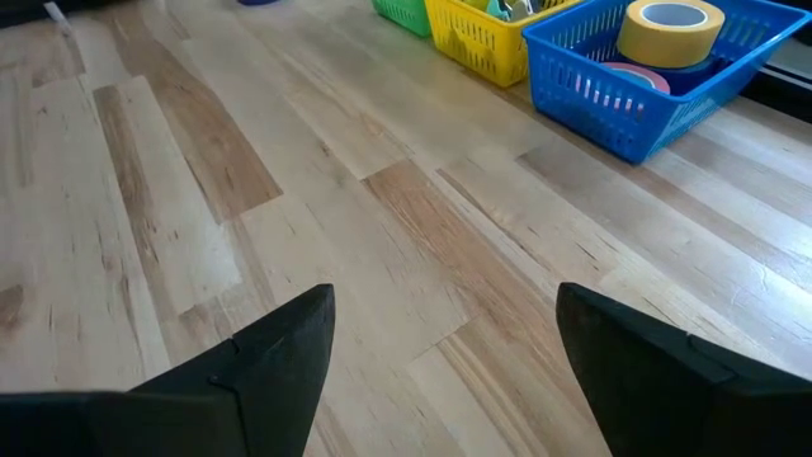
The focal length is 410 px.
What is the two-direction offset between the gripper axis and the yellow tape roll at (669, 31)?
right 16 centimetres / up 8 centimetres
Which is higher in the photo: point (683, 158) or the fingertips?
point (683, 158)
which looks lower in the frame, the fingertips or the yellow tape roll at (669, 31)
the fingertips
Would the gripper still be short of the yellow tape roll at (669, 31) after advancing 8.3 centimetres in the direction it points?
yes
